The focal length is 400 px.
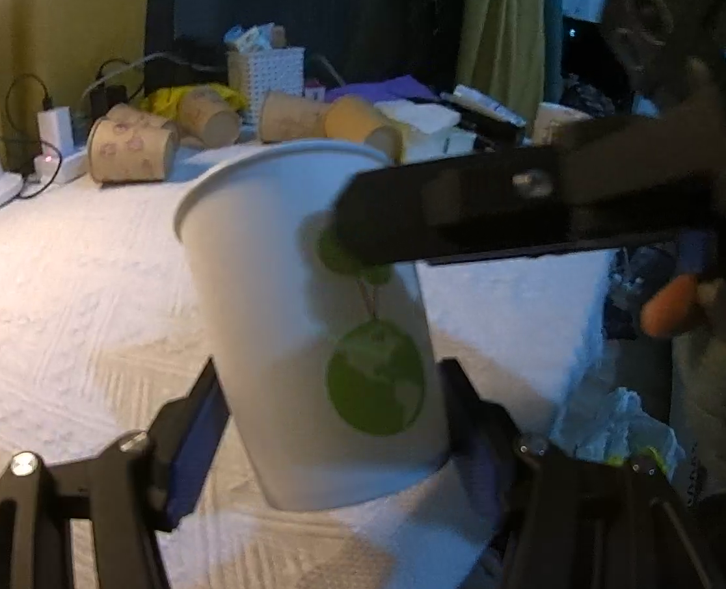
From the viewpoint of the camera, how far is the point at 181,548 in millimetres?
110

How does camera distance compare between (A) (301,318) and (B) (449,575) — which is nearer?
(A) (301,318)

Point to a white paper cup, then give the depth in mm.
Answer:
(308, 327), 83 mm

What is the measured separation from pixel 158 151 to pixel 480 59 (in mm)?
1024

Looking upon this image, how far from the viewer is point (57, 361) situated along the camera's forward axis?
16.4 centimetres

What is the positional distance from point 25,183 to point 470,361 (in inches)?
19.97

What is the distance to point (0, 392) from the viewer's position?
13.7 centimetres

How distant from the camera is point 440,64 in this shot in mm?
1040

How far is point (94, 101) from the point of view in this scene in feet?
1.251

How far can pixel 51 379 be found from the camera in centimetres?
15.4

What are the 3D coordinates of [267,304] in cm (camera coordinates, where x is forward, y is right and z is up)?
(8.6, -2.1, -0.2)

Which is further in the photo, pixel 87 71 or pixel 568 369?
pixel 87 71

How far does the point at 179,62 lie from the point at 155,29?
0.245ft

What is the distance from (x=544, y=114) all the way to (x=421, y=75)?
0.718 m

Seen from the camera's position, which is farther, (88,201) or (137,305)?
(88,201)

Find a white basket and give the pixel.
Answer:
(266, 74)

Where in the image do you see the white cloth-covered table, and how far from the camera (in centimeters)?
(9, 334), 16.8 centimeters

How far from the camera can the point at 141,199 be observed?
327 mm

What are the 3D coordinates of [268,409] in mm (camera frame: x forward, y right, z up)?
(84, -20, -26)

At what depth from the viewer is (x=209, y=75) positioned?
56.0 cm
